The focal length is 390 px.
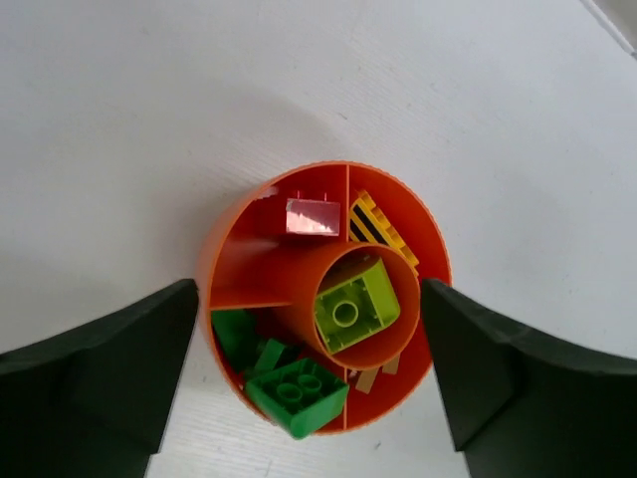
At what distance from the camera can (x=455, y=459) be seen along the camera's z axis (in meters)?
0.373

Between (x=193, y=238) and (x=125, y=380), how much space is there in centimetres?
18.0

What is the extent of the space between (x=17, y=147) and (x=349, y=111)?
0.225m

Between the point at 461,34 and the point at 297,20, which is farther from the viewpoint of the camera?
the point at 461,34

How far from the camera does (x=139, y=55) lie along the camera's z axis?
0.818 feet

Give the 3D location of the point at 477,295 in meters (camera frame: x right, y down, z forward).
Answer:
(0.152, 0.049, 0.378)

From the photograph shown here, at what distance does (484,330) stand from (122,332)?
0.285 ft

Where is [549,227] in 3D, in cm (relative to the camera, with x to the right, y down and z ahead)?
(24.8, -1.9, 41.9)

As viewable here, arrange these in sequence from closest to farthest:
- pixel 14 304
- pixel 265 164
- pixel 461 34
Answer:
pixel 14 304 < pixel 265 164 < pixel 461 34

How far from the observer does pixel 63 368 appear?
7.3cm

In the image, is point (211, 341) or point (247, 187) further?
point (247, 187)

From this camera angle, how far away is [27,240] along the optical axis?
228 mm

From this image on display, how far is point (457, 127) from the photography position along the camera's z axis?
14.21 inches

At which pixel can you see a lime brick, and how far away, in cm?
(356, 304), 19.6 cm

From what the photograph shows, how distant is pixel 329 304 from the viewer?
0.626ft

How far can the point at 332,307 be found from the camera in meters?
0.189

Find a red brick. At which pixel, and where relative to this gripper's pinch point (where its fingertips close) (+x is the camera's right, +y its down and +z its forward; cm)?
(313, 216), offset (0.2, -3.1, 5.3)

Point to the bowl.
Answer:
(221,261)

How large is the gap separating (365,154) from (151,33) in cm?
17.5

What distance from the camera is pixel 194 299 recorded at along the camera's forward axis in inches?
5.84
